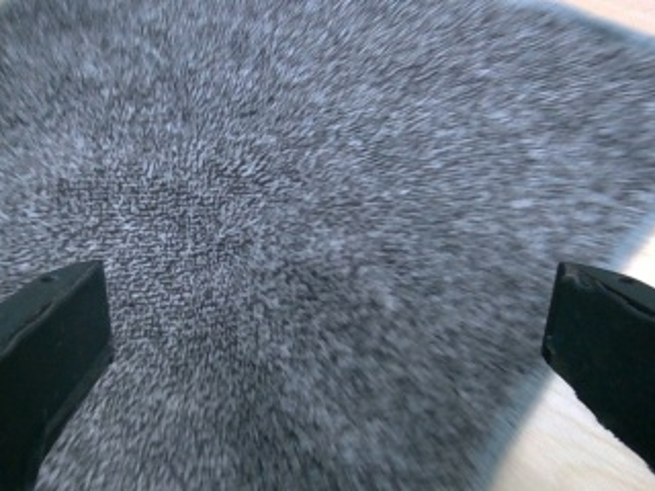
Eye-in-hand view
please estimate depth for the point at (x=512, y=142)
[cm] 16.4 centimetres
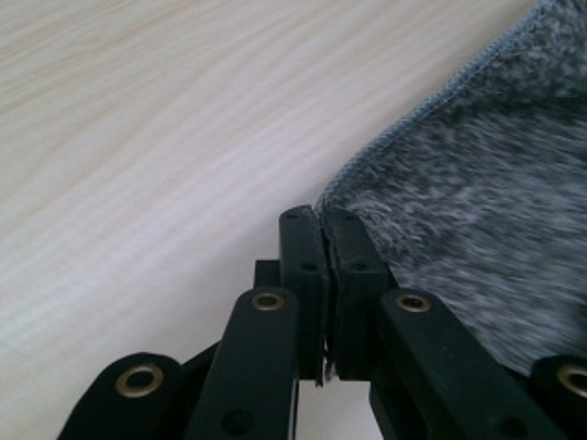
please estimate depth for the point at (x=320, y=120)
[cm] 19.8 centimetres
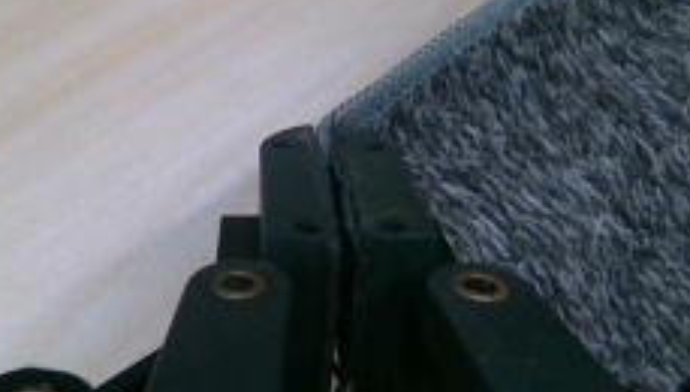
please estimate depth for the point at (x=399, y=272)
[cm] 8.3 centimetres
